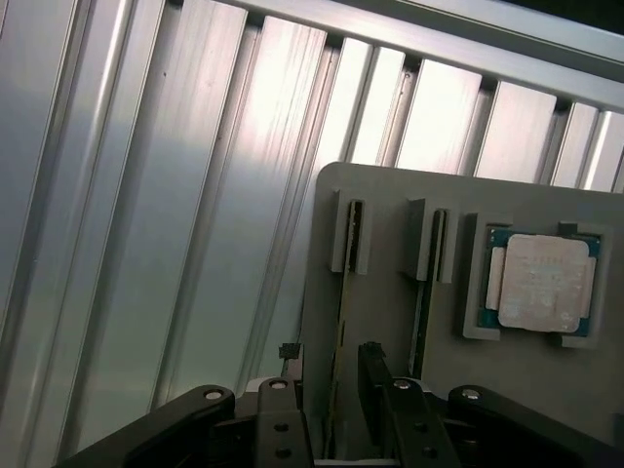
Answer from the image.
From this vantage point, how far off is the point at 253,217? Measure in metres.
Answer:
0.188 metres.
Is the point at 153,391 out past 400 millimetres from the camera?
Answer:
No.
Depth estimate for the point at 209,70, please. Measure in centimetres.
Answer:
18.6 centimetres.
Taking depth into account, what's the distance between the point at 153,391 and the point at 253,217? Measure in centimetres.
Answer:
9.9 centimetres.
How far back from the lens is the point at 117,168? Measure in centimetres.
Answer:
18.5 centimetres.
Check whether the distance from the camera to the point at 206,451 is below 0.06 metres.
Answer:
No.
